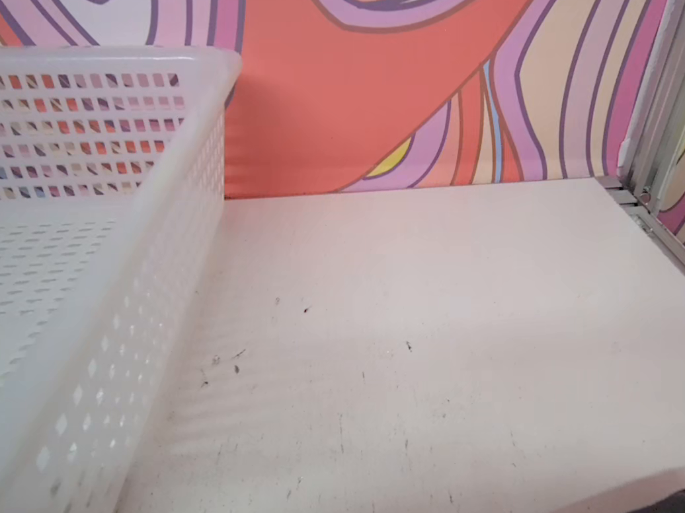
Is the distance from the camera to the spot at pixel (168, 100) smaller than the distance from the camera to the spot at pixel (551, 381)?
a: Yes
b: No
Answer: b: No
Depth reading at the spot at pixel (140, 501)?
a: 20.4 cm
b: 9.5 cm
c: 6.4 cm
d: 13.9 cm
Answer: a: 20.4 cm
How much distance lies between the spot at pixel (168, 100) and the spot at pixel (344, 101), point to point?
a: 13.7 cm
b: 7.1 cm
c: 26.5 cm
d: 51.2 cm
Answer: a: 13.7 cm
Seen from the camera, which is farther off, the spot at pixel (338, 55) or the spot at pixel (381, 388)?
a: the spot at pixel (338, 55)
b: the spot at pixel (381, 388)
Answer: a: the spot at pixel (338, 55)
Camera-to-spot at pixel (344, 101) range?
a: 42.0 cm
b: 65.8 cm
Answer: a: 42.0 cm
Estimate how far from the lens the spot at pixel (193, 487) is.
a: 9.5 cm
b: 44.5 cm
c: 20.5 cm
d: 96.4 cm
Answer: c: 20.5 cm
